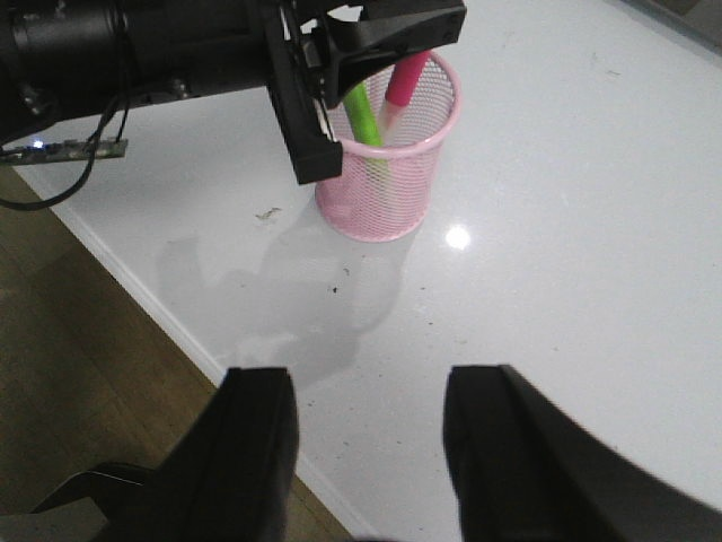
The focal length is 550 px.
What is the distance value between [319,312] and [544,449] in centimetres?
27.1

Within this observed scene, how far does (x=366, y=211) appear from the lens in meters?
0.347

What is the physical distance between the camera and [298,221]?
38.3 cm

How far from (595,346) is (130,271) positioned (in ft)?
0.977

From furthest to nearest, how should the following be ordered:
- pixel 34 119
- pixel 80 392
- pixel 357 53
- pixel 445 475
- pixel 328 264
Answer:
pixel 80 392, pixel 328 264, pixel 445 475, pixel 357 53, pixel 34 119

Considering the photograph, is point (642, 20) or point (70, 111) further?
point (642, 20)

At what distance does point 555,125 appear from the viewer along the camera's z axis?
0.431 meters

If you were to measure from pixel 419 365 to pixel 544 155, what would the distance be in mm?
193

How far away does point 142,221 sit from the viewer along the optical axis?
0.379 metres

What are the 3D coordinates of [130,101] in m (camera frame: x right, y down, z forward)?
(-0.085, -0.059, 0.210)

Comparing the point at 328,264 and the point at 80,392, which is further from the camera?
the point at 80,392

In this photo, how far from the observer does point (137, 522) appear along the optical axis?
75mm

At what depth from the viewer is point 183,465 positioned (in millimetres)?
86

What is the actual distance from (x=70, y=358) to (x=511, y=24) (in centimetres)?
104.1

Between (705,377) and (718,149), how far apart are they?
188mm

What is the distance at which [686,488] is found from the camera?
1.008 ft

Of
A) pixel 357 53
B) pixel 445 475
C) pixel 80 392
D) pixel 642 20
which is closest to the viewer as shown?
pixel 357 53

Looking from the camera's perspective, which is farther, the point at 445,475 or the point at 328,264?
the point at 328,264

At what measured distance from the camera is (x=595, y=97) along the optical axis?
0.447 m

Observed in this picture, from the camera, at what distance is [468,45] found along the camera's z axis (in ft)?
1.549

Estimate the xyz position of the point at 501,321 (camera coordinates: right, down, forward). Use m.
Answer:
(0.091, 0.040, 0.352)

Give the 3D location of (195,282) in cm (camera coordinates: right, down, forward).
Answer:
(-10.4, 1.6, 35.8)

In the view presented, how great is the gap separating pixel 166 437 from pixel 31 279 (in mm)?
476
